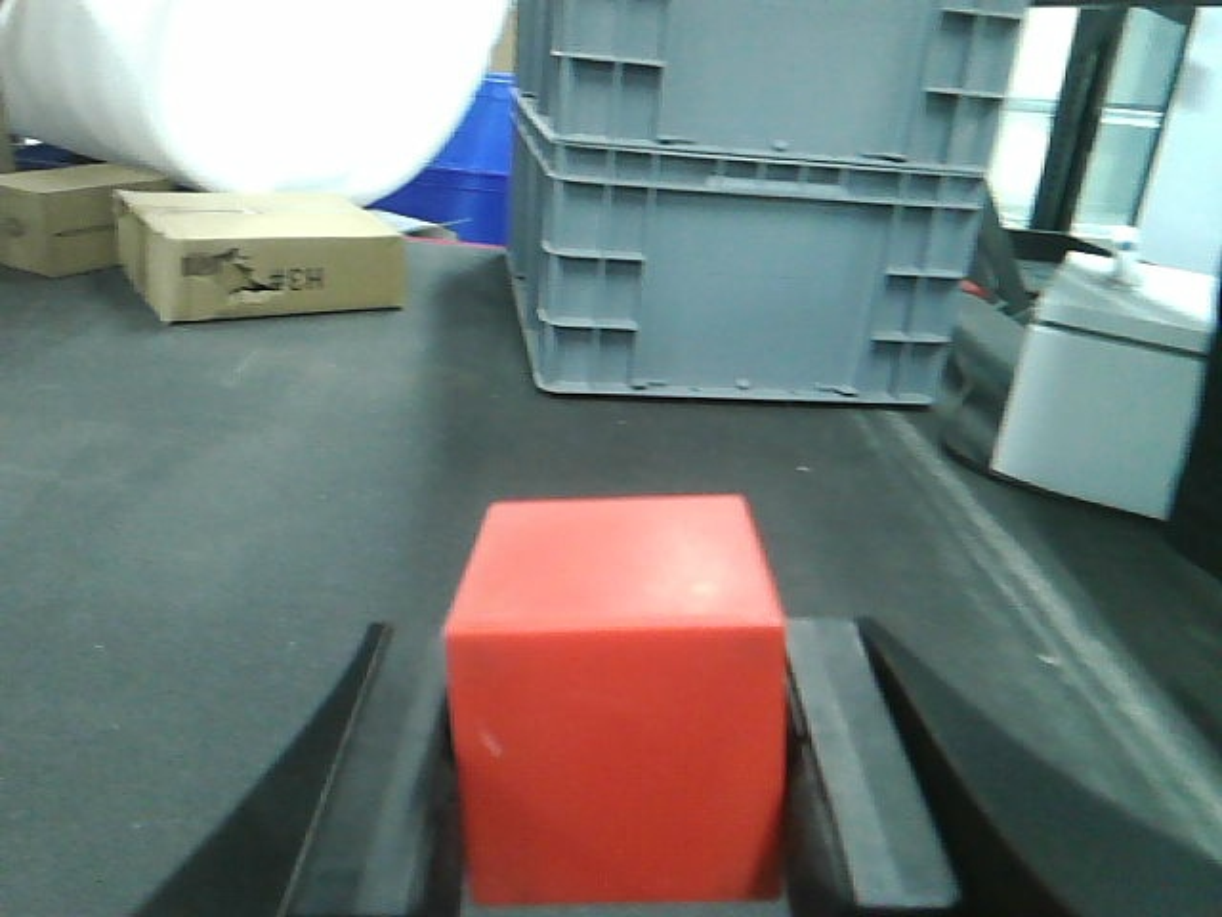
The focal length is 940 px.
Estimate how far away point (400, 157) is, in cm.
136.0
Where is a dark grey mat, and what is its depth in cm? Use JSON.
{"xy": [230, 497], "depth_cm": 64.8}
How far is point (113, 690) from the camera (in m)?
0.458
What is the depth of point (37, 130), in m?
1.218
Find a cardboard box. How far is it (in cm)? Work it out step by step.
Pixel: (268, 256)
Edges: (119, 255), (403, 255)
Size in the image = 403 - 119 = 284 px
True size ≈ 31.7 cm
Distance from the camera = focal length · true size / size in the image = 940 · 31.7 / 284 = 104.9 cm
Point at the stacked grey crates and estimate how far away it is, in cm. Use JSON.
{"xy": [743, 211], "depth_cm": 82.5}
